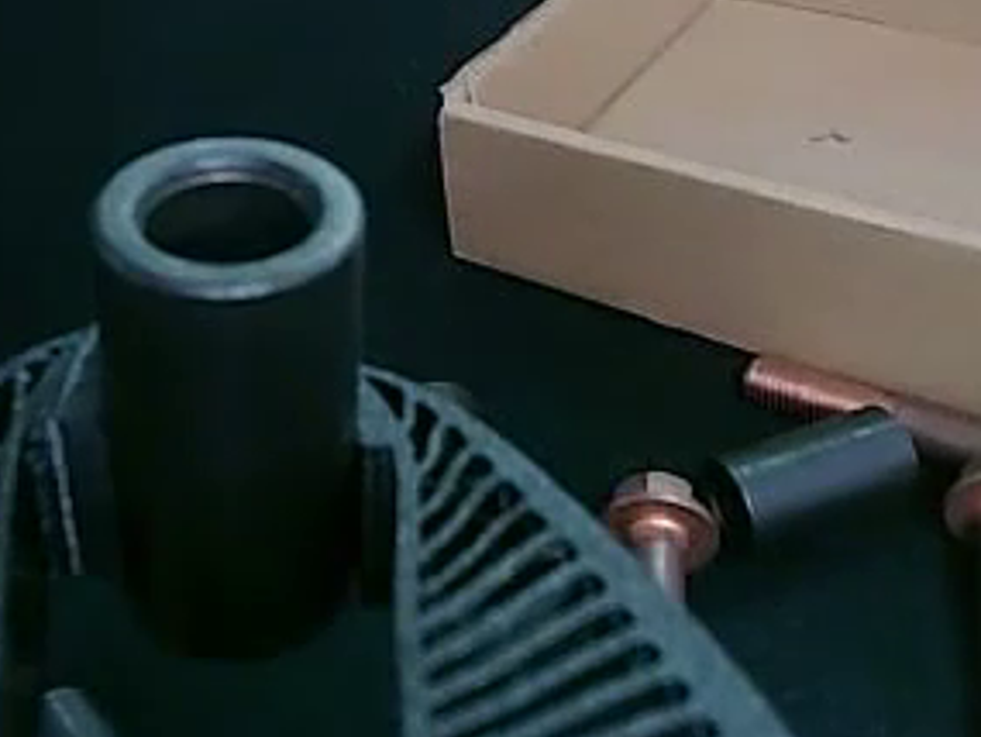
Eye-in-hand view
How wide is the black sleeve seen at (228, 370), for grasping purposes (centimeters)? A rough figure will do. Approximately 2 cm
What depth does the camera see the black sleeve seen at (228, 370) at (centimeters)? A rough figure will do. Approximately 10 cm
